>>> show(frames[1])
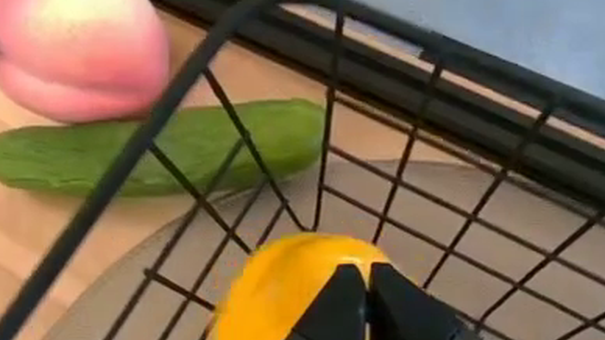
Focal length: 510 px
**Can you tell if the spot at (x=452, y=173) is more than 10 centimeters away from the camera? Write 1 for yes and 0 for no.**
1

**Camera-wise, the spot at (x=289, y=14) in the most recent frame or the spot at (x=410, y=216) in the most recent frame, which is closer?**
The spot at (x=410, y=216) in the most recent frame is closer to the camera.

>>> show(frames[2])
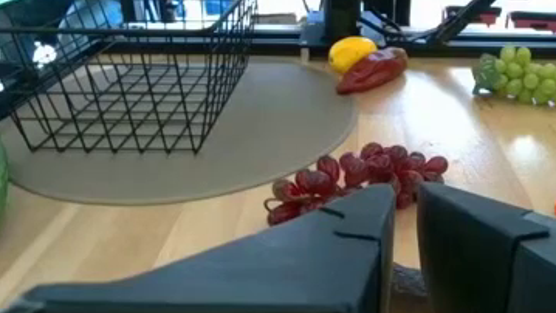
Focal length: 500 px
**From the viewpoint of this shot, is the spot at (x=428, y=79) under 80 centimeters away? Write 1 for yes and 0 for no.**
1

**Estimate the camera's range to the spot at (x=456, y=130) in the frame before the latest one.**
Looks like 24.4 centimeters.

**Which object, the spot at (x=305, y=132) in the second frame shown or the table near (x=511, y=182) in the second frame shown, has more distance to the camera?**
The spot at (x=305, y=132) in the second frame shown is the more distant one.

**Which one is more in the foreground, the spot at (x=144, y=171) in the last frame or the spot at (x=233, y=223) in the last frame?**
The spot at (x=233, y=223) in the last frame is the nearer one.

